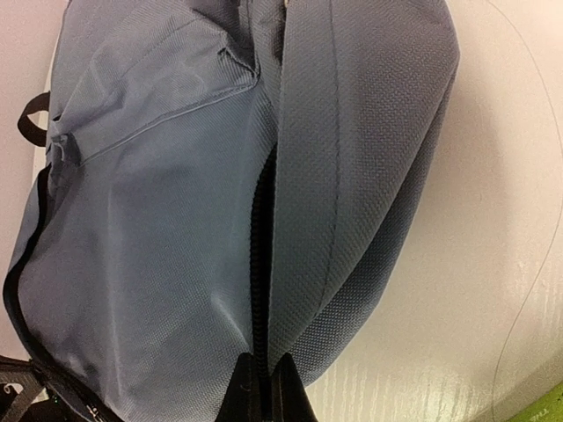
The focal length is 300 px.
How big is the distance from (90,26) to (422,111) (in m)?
0.23

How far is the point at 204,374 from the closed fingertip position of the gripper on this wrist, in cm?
4.1

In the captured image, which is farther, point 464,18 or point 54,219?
point 54,219

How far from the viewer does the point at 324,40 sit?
8.2cm

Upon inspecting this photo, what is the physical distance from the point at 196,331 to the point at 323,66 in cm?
11.4

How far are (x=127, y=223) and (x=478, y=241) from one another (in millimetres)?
179

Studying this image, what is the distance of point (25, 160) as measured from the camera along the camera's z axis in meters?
0.45

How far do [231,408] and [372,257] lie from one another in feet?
0.21

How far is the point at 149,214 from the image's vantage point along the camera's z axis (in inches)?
6.17

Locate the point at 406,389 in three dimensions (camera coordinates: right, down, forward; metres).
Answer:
(0.055, 0.075, 0.104)

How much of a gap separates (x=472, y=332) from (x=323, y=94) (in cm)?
10.1

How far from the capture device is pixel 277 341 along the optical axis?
0.08m

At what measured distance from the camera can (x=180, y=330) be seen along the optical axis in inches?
4.98

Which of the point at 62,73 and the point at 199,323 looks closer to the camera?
the point at 199,323

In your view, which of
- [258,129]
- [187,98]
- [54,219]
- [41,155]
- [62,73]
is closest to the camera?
[258,129]

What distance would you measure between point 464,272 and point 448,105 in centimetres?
6.4

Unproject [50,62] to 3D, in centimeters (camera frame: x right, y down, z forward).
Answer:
(-48.3, -32.0, 47.2)

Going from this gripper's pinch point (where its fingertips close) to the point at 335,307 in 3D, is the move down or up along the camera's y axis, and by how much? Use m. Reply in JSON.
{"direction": "up", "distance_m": 0.021}

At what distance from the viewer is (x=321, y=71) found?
0.08 metres

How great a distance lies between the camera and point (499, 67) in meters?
0.09

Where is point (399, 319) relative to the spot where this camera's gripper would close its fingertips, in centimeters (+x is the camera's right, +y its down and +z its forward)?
(4.7, -0.8, 1.5)

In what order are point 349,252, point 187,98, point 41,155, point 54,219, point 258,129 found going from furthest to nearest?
point 41,155 → point 54,219 → point 187,98 → point 258,129 → point 349,252

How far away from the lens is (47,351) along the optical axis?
163 mm

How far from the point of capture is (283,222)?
3.45 inches

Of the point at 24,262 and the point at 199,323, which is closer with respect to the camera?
the point at 199,323

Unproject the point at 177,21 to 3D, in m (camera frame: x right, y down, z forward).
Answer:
(-0.046, -0.089, 0.118)

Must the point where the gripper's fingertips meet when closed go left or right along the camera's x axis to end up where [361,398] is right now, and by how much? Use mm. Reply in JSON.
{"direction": "right", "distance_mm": 36}
